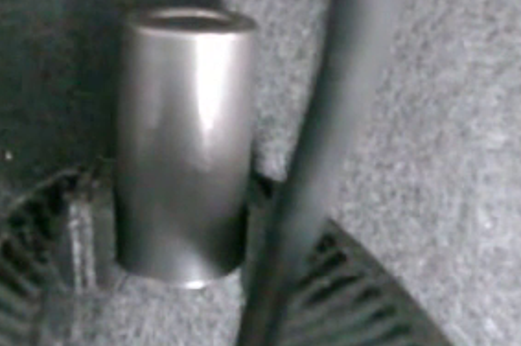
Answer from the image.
How wide does the hand have to open to take the sleeve? A rough figure will do.

approximately 0.02 meters

Next: overall length of the sleeve. A rough figure will do.

approximately 0.04 meters

